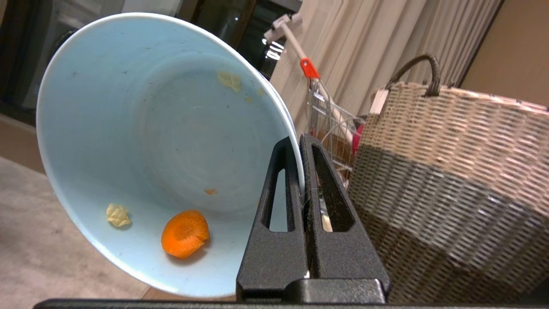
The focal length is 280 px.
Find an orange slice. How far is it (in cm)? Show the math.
Pixel: (185, 232)
Edges: (163, 249), (205, 219)
Apparent size = √((205 − 163)² + (249 − 219)²) = 52 px
Actual size ≈ 2.6 cm
Distance = focal length × actual size / apparent size = 280 × 2.6 / 52 = 14.0 cm
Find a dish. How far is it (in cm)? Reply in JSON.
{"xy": [150, 129], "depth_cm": 16.2}
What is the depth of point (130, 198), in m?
0.15
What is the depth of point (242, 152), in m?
0.16
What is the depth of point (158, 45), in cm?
12.3
